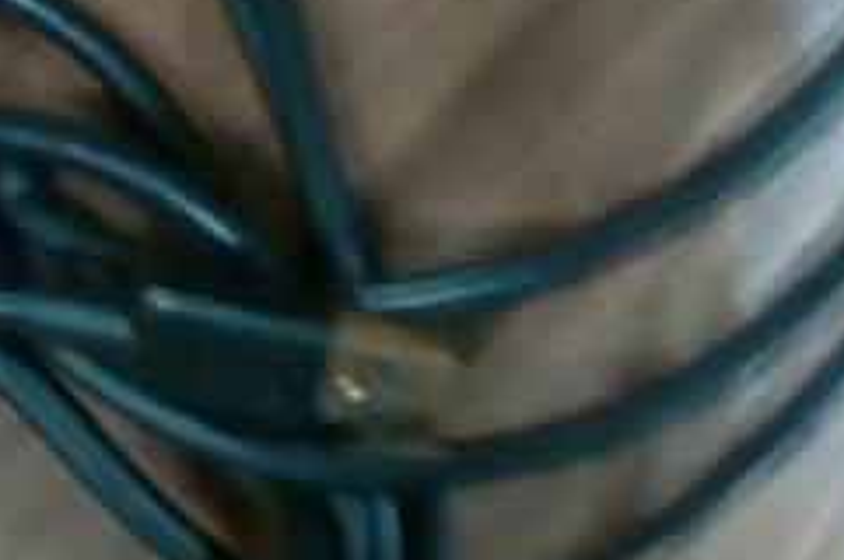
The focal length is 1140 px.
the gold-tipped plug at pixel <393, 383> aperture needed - 0.013 meters
